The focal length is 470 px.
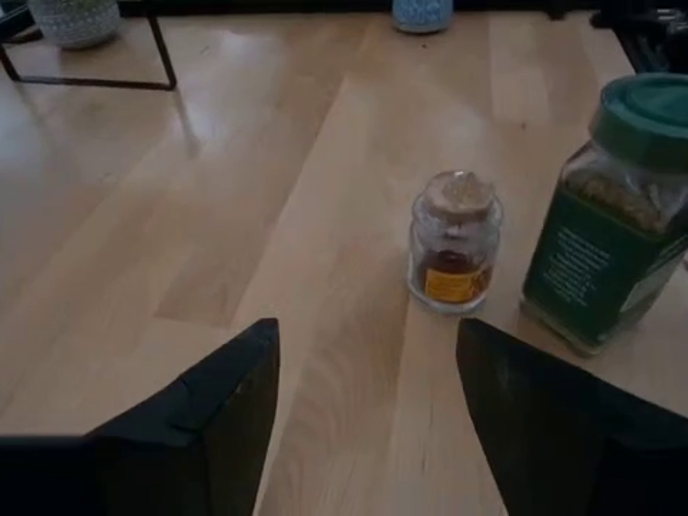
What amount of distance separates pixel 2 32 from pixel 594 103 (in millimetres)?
679

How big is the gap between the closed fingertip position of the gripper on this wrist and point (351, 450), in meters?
0.095

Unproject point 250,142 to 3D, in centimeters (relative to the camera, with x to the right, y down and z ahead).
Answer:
(-7.3, -8.9, 35.9)

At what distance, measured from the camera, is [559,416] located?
68mm

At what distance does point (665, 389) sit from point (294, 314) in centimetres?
16.7

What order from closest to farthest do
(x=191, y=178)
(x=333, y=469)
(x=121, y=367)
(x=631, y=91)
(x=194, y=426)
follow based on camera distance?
(x=194, y=426), (x=631, y=91), (x=333, y=469), (x=121, y=367), (x=191, y=178)

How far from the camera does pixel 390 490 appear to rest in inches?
6.84

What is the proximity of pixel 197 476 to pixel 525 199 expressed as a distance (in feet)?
0.902

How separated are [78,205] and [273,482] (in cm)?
24.2

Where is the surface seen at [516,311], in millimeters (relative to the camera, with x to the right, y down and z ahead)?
(84, 26, 229)

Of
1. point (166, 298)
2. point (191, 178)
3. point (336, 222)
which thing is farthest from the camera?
point (191, 178)

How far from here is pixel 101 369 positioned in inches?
8.63

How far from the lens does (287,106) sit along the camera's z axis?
39.6 centimetres

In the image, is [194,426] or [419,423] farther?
[419,423]

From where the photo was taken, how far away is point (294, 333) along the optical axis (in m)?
0.228

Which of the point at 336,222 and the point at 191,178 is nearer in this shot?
the point at 336,222

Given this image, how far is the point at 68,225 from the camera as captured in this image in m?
0.299

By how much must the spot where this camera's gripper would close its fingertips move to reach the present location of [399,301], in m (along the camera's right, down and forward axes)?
(0.022, 0.002, 0.129)

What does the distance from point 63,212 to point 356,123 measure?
0.222m

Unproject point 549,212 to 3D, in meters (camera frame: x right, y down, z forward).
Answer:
(0.078, -0.017, 0.179)

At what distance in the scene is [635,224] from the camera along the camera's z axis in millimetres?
153

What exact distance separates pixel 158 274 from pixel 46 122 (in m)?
0.255

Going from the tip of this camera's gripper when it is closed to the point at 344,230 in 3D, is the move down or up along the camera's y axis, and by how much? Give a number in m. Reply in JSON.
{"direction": "up", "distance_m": 0.037}

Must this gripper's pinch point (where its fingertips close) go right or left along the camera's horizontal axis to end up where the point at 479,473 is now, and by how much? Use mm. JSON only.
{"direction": "right", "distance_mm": 45}

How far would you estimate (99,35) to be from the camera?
1.739 ft

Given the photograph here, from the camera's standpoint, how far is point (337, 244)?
0.272 metres

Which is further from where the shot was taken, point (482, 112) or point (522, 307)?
point (482, 112)
